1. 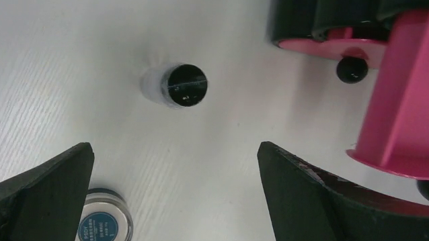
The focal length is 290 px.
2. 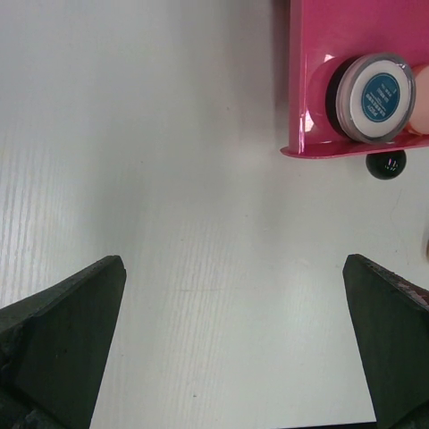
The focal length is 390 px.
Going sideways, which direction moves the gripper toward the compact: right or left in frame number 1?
Left.
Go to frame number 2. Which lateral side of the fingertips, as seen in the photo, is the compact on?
Right.
